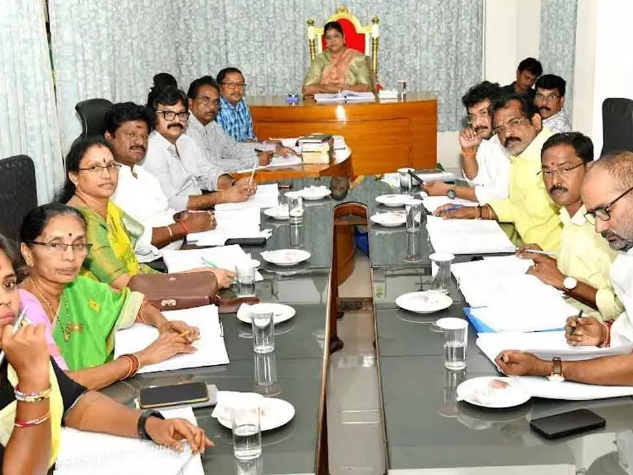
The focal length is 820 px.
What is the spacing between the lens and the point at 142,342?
2.16 m

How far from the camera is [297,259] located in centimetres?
280

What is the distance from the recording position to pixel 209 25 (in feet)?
26.2

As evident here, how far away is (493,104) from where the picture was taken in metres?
3.67

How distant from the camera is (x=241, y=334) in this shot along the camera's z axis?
7.22ft

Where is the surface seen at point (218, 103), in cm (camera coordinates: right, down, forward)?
(-56, -77, 470)

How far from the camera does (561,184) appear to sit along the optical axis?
2.75 metres

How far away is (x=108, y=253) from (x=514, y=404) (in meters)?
1.36

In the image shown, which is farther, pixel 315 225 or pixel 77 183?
pixel 315 225

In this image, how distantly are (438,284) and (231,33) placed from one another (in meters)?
6.05

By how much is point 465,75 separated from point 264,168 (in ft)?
13.3

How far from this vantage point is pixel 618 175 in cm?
196

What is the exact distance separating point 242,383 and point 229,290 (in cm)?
68

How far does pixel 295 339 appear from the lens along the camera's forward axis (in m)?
2.16

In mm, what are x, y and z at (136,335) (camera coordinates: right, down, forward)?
(-482, 263, 2199)

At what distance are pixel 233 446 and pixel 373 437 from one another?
1650 millimetres

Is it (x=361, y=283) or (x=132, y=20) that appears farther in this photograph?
(x=132, y=20)

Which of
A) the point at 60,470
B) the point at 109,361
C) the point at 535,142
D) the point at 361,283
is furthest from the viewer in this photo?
the point at 361,283

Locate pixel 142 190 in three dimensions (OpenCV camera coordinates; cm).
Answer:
(-75, -20, 353)

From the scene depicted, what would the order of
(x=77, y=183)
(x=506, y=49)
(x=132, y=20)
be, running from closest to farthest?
1. (x=77, y=183)
2. (x=132, y=20)
3. (x=506, y=49)

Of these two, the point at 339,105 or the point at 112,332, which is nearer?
the point at 112,332

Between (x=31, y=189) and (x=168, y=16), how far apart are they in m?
5.21

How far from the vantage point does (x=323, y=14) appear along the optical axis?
7.96 metres
